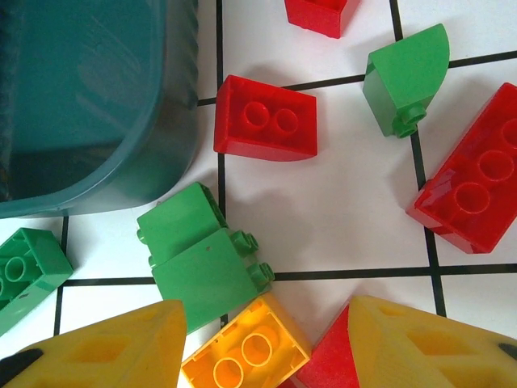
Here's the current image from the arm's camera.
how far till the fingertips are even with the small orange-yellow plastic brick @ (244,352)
1.7 centimetres
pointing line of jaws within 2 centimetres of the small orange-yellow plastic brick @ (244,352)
no
